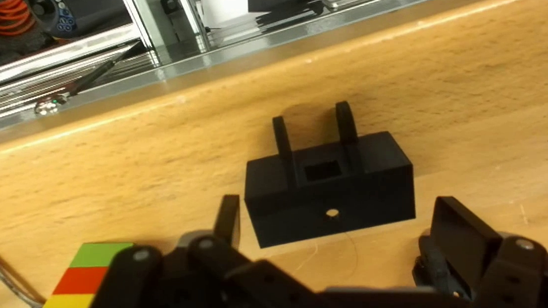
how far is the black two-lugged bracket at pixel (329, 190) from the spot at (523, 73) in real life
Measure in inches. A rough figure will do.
4 in

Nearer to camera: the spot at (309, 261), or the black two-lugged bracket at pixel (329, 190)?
the black two-lugged bracket at pixel (329, 190)

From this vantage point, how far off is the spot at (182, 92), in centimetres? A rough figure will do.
18 cm

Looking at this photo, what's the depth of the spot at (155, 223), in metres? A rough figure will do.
0.21 m

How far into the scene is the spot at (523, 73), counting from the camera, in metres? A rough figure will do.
0.18 m

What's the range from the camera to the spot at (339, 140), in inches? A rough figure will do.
8 in

